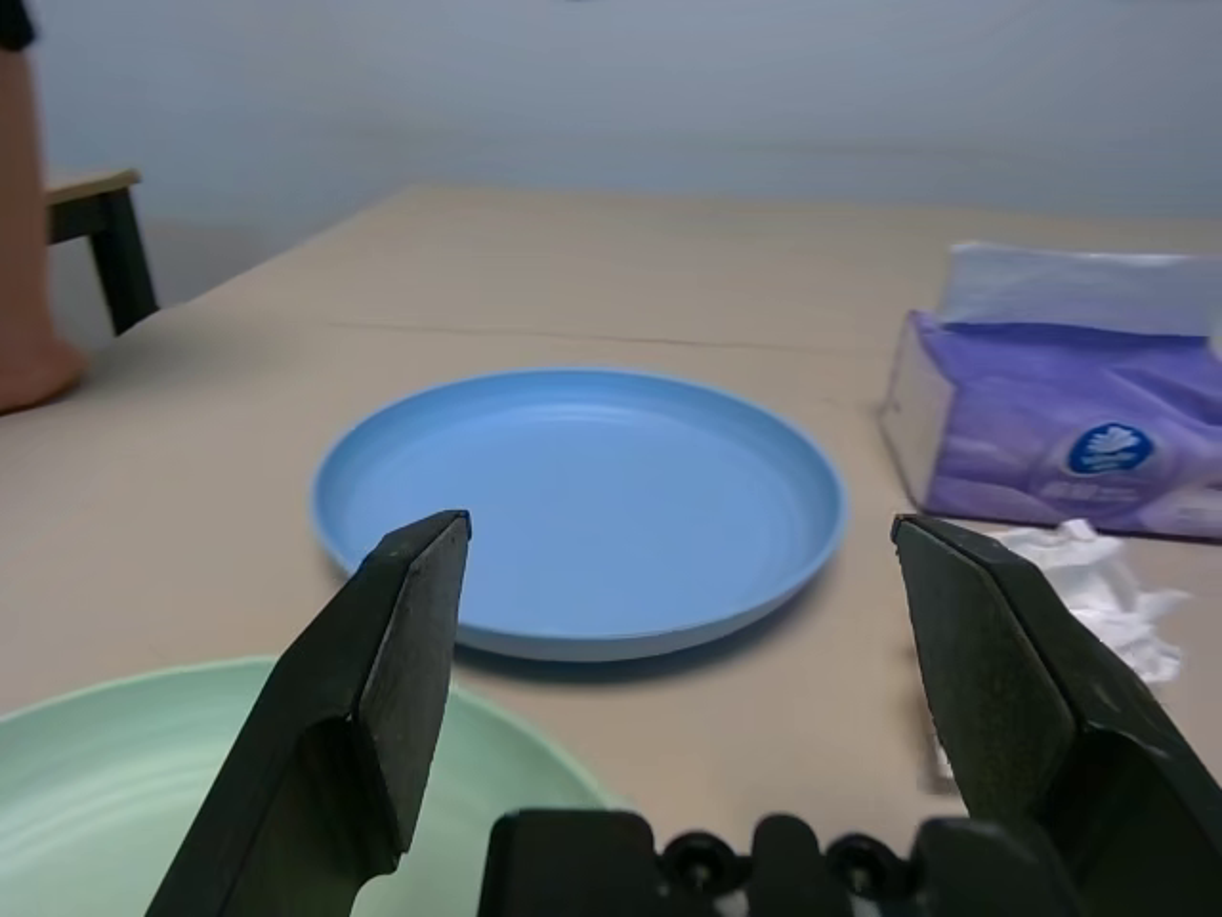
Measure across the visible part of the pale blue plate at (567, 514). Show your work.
Real span ≈ 17.7 cm
Edges: (316, 514), (844, 514)
Span in the image = 844 - 316 = 528 px
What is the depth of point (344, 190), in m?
1.394
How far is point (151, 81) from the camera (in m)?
1.356
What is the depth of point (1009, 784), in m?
0.084
